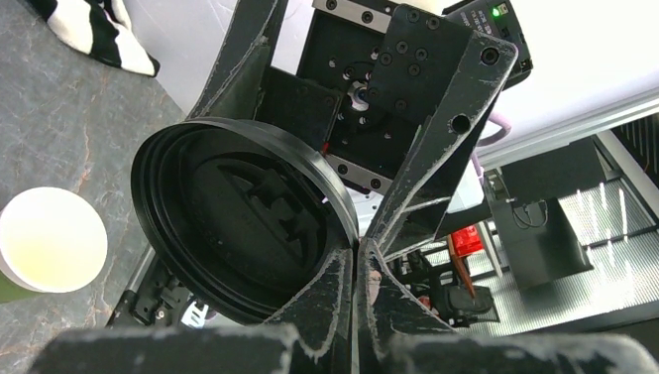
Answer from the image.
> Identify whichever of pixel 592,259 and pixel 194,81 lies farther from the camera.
pixel 592,259
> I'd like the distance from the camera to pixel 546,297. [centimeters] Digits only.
395.3
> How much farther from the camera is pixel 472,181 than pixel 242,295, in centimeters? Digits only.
30.2
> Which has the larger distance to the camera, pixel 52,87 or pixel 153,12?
pixel 153,12
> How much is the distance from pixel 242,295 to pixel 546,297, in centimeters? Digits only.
444.7
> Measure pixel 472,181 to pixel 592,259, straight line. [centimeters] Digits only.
421.5
